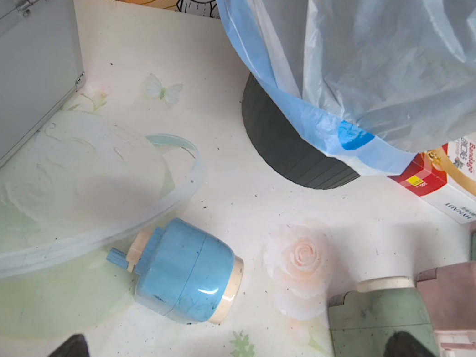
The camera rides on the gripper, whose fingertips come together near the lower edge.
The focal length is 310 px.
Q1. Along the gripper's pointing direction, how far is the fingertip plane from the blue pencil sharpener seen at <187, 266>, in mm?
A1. 98

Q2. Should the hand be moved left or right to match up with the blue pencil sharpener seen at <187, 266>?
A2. left

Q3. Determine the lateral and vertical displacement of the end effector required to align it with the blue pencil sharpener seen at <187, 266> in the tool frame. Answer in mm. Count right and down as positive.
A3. (-38, 55)

